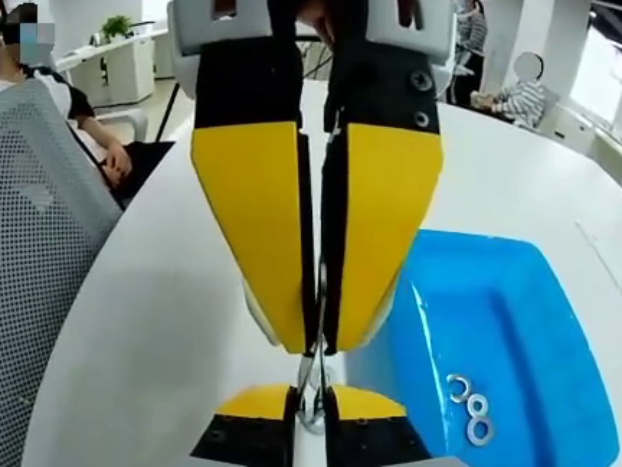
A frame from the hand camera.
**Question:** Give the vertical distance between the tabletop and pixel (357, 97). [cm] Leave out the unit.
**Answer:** 14.4

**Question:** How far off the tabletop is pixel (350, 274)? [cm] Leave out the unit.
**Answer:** 11.7

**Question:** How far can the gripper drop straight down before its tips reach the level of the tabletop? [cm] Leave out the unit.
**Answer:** 2.9

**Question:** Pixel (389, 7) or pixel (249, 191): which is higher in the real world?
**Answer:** pixel (389, 7)

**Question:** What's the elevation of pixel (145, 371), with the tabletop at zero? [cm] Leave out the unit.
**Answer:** 0.0

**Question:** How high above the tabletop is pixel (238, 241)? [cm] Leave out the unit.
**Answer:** 12.1

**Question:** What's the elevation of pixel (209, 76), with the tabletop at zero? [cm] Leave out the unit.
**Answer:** 14.6

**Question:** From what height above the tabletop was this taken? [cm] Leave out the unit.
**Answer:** 16.0

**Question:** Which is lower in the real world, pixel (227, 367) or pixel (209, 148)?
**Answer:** pixel (227, 367)

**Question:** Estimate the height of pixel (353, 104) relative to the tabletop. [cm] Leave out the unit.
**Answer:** 14.3

